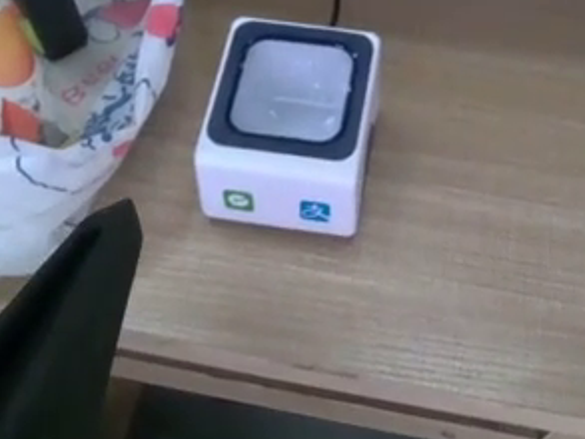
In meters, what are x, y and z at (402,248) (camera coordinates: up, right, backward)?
(-0.018, 0.068, -0.398)

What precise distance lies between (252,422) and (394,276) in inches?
29.35

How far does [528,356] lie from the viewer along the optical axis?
0.356 meters

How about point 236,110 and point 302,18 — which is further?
point 302,18

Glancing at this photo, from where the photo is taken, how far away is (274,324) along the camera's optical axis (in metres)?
0.374

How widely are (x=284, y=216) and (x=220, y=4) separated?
0.222 meters

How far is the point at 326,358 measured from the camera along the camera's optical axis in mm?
362

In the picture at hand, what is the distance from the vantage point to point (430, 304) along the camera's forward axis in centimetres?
37.7

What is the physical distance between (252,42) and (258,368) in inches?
7.69

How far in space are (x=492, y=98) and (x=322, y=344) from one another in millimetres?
223

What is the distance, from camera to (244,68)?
15.60 inches

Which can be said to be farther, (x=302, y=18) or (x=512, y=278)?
(x=302, y=18)

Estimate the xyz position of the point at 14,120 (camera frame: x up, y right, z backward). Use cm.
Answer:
(5.6, -15.9, -39.1)

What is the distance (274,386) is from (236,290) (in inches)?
3.23

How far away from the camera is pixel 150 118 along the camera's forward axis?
1.517 feet

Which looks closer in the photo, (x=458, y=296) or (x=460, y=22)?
(x=458, y=296)

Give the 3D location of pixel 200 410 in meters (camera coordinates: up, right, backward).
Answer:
(-0.316, -0.149, -1.077)

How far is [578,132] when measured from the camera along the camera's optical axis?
1.456ft

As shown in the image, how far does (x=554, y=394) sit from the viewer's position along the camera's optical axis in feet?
1.130

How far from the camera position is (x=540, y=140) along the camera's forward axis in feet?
1.445

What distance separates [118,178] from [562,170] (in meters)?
0.292
